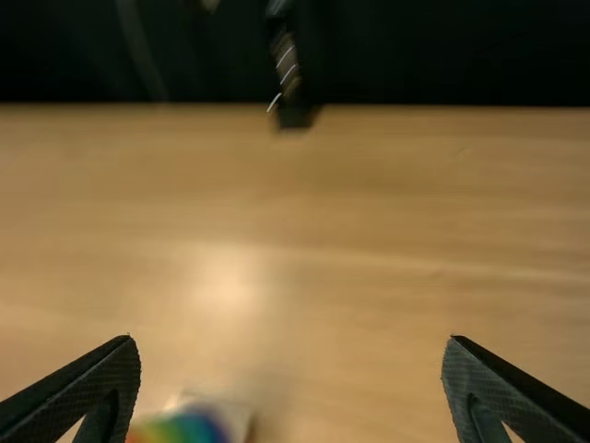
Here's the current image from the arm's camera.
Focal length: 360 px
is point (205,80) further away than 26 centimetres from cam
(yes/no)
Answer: Yes
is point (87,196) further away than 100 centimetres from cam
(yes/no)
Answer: No
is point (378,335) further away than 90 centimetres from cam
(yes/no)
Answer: No
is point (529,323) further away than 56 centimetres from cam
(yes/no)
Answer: No
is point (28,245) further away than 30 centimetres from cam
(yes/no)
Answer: Yes
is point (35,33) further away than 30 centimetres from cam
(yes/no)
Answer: Yes
